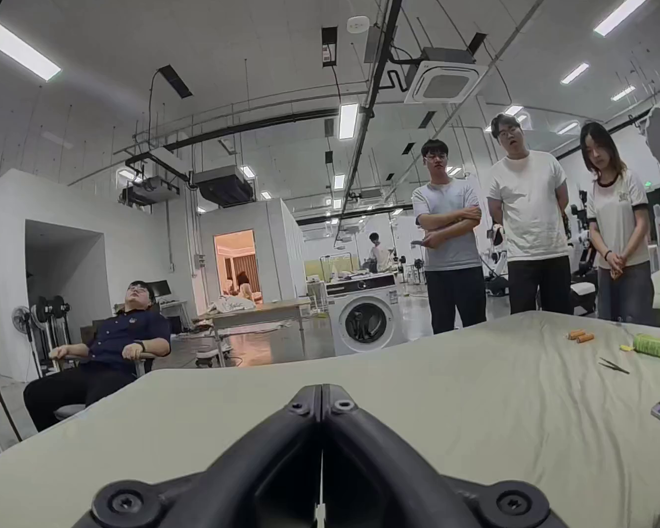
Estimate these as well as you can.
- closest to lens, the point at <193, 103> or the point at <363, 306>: the point at <363, 306>
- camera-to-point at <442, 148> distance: 5.6 feet
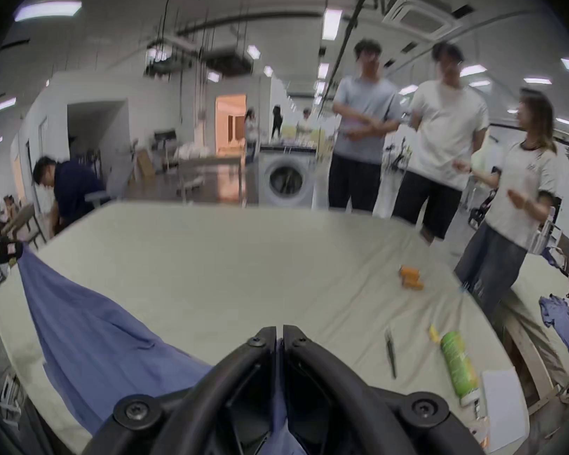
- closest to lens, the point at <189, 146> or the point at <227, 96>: the point at <189, 146>
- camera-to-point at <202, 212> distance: 3.2 feet
